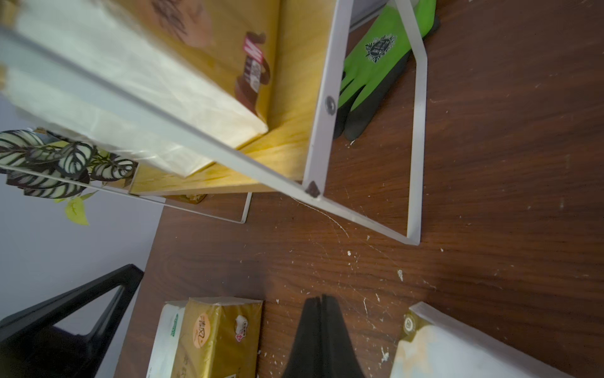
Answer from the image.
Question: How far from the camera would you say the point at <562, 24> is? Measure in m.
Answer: 0.179 m

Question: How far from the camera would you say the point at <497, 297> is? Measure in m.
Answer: 0.156 m

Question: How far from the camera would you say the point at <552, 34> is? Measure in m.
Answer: 0.181 m

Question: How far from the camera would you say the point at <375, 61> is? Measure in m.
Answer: 0.264 m

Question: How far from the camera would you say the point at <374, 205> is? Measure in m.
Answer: 0.236 m

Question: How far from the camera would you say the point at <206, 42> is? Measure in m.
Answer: 0.084 m

